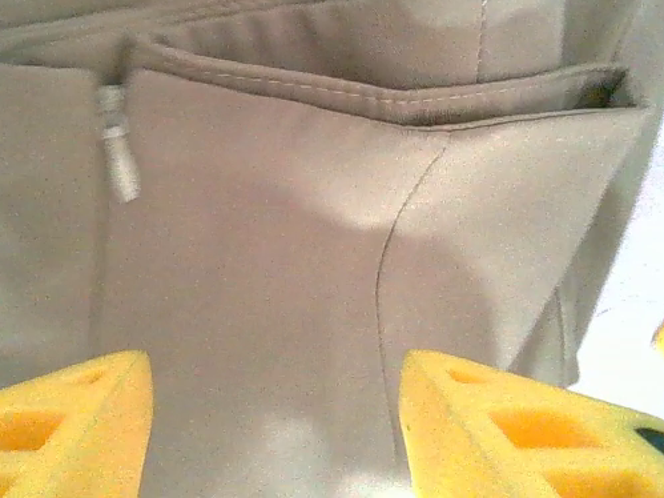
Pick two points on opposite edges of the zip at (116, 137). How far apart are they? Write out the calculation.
Physical size: about 2.8 cm
Edge pixels: (108, 86), (128, 201)
Apparent size = sqrt((128 - 108)^2 + (201 - 86)^2) = 117 px
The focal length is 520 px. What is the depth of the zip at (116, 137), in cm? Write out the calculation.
Depth = focal length * physical size / apparent size = 520 * 2.8 / 117 = 12.4 cm
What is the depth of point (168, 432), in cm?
14.5
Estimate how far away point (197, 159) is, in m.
0.130
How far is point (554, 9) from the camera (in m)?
0.135
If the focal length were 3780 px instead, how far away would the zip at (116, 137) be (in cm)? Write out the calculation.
Depth = focal length * physical size / apparent size = 3780 * 2.8 / 117 = 90.5 cm
